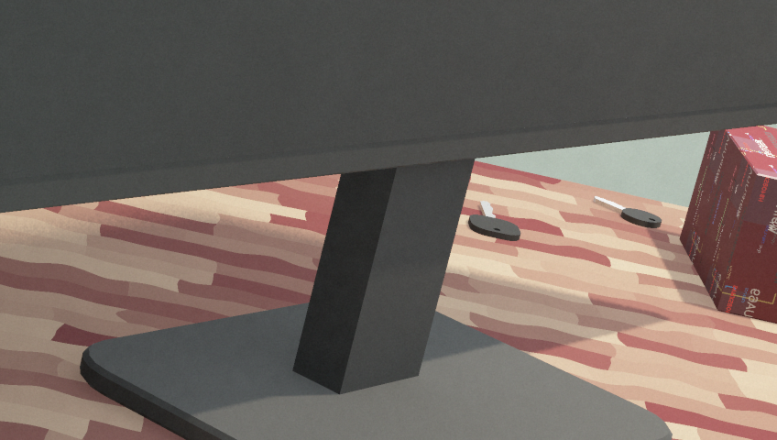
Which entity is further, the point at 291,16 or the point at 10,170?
the point at 291,16

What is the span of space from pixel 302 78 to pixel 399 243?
12.9 cm

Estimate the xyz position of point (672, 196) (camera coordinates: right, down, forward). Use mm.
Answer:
(543, -45, 4623)

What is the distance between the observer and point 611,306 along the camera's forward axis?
3.974 feet

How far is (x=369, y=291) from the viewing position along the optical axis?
957 mm

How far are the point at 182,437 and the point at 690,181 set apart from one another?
3772 mm

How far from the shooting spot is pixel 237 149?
0.84 meters

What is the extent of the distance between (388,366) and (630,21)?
0.595ft

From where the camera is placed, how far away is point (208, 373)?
953 millimetres

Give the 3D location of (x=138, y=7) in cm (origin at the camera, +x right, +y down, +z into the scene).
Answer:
(-7.9, -6.7, 76.8)

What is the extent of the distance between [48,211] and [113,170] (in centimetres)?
35.7

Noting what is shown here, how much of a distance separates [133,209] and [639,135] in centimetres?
25.8

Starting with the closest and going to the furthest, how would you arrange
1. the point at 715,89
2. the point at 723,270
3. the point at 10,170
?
the point at 10,170 < the point at 715,89 < the point at 723,270

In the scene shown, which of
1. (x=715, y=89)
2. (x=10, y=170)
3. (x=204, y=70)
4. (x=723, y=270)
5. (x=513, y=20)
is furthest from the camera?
(x=723, y=270)

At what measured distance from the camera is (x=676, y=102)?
108.7cm

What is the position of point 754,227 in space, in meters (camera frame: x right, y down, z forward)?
(0.188, 0.004, 1.236)

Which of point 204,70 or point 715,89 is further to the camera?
point 715,89

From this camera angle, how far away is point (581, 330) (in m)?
1.16

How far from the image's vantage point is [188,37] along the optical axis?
793 mm

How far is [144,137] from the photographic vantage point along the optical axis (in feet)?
2.60

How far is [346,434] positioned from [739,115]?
313 millimetres

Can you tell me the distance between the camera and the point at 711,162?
4.365 ft
